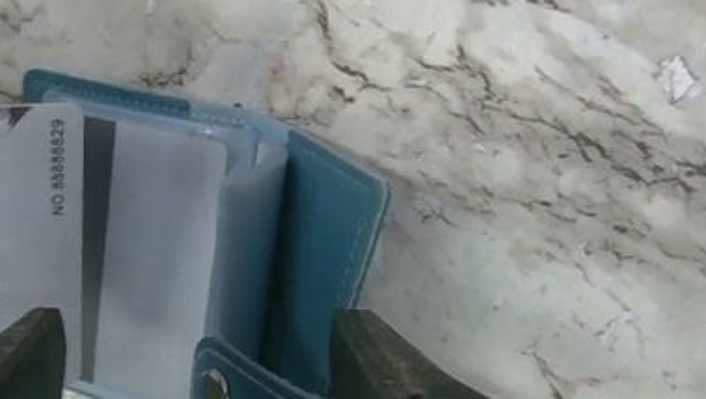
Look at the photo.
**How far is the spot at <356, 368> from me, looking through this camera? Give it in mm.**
About 125 mm

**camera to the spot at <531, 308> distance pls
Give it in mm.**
About 228 mm

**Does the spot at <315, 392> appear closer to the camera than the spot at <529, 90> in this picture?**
Yep

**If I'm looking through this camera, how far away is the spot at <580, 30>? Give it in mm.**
About 213 mm

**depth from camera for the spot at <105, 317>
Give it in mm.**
About 242 mm

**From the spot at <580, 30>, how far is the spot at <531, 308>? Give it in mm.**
About 74 mm

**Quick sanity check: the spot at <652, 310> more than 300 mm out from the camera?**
Nope

